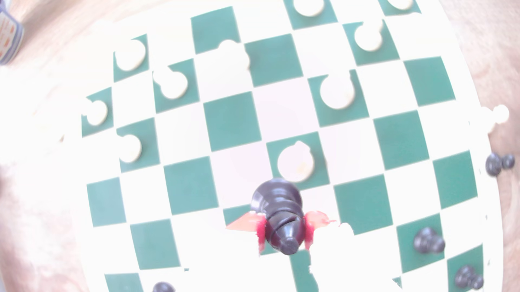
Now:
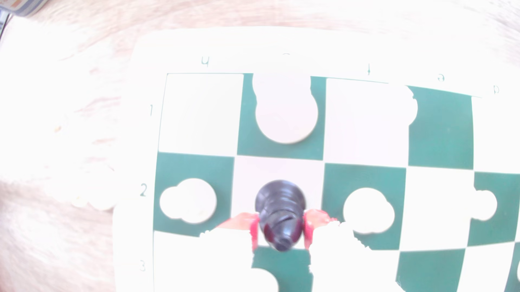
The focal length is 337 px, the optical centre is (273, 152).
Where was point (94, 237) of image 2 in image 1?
[56, 159]
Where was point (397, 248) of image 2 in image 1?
[201, 101]
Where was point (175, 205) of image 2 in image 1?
[89, 116]
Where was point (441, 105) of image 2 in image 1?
[214, 20]
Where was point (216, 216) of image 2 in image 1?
[108, 116]
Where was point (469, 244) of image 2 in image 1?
[256, 88]
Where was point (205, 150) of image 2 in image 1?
[101, 87]
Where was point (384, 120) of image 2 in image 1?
[180, 40]
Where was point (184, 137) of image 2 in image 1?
[92, 86]
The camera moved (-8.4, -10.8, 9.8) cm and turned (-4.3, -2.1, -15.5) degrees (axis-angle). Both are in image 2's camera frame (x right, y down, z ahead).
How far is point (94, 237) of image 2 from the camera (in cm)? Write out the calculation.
Same point in image 1: (56, 159)
Lens distortion: too large to triangulate
Depth by eye ≈ 14.7 cm
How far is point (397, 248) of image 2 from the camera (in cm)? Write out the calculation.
Same point in image 1: (201, 101)
Lens distortion: too large to triangulate
Depth by eye ≈ 13.4 cm
